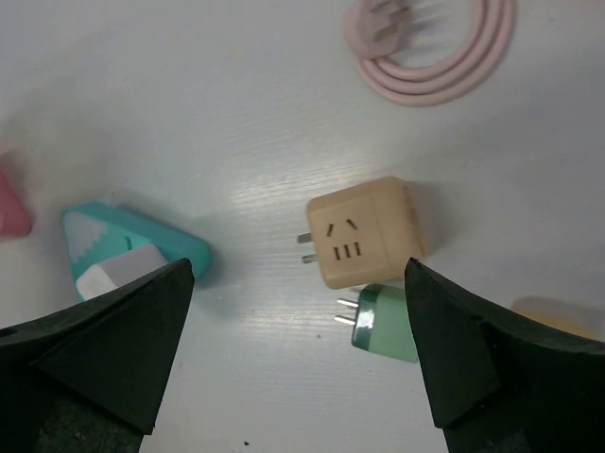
If this photo were flipped left to right, which half would the pink rounded socket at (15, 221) appear in, right or left?
right
If the beige cube plug should be pushed away from the pink rounded socket, do the fingers go on its right or left side in the camera image?
left
